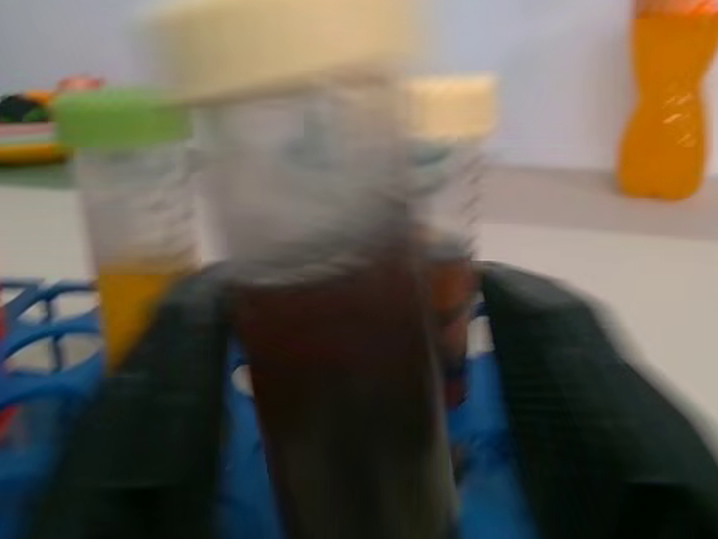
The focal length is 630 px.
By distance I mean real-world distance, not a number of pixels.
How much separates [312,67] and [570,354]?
0.135ft

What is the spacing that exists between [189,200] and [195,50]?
9.3cm

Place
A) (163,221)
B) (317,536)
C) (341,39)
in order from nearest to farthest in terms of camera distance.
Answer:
(341,39), (317,536), (163,221)

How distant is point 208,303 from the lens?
80mm

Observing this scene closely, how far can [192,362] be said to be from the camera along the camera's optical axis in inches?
2.75

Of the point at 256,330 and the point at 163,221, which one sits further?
the point at 163,221

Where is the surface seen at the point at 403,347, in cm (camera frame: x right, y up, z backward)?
(0.6, -1.0, -8.1)

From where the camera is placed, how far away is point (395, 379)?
8.1 centimetres

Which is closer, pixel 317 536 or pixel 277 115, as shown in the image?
pixel 277 115

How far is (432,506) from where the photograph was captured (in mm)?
88

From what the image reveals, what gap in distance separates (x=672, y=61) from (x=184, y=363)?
0.488 m

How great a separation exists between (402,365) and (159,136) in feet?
0.289

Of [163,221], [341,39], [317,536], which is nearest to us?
[341,39]

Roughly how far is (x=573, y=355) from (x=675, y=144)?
0.470 m

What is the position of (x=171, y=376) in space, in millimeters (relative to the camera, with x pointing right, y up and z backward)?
(-20, -12, -67)

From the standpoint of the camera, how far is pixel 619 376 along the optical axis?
0.225ft

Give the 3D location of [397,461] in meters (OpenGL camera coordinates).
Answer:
(0.005, -0.025, -0.084)

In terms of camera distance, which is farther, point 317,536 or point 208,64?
point 317,536

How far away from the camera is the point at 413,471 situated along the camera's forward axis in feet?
0.281

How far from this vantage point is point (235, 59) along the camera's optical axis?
6.5cm

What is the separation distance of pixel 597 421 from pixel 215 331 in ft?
0.139

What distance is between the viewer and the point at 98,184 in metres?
0.142

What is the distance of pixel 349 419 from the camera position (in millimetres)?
81
